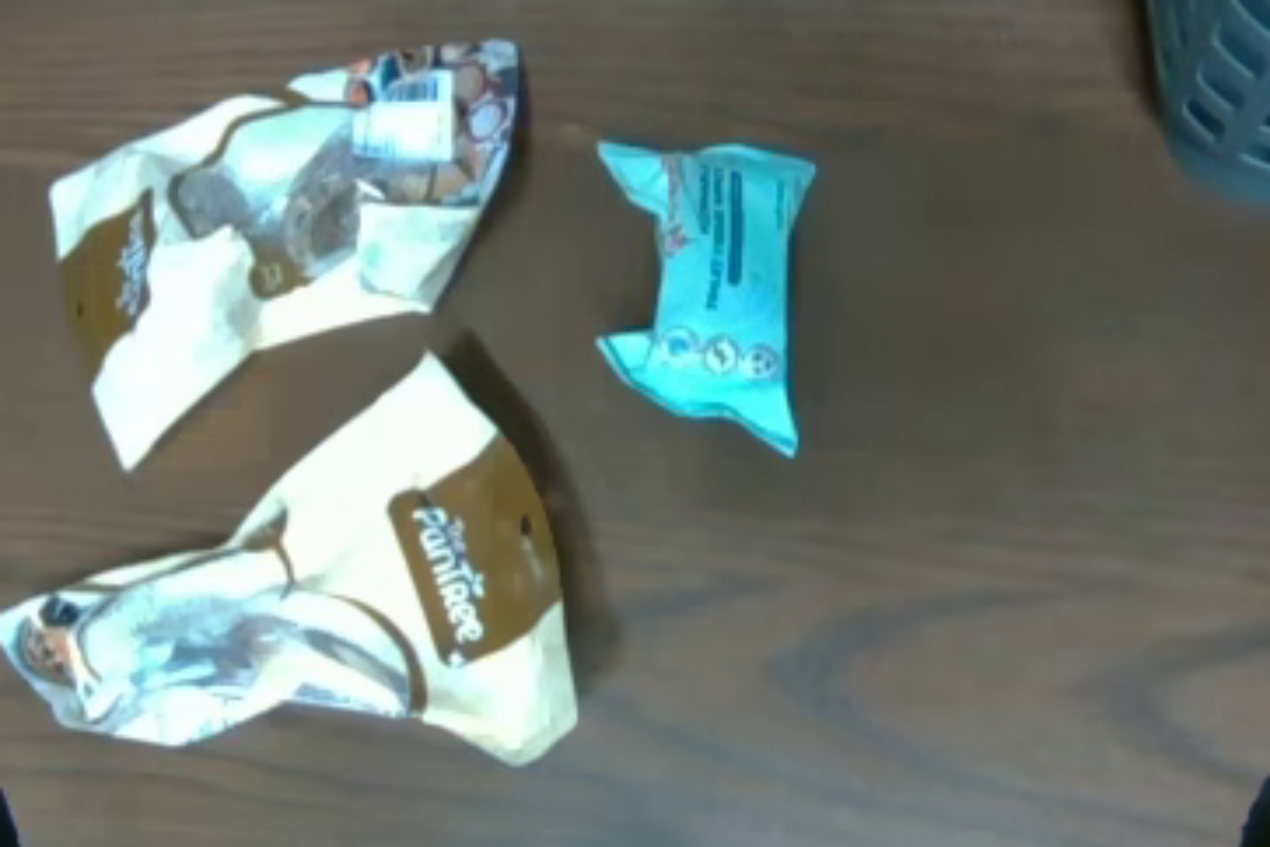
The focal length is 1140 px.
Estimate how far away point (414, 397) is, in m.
0.433
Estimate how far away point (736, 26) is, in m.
0.484
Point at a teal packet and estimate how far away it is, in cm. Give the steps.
Pixel: (708, 362)
Opposite edges: (690, 419), (707, 150)
Size in pixels = sqrt((707 - 690)**2 + (419 - 150)**2) = 270 px
True size ~ 10.5 cm
Depth = focal length * true size / size in pixels = 1140 * 10.5 / 270 = 44.3 cm
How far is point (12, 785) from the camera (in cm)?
46.2
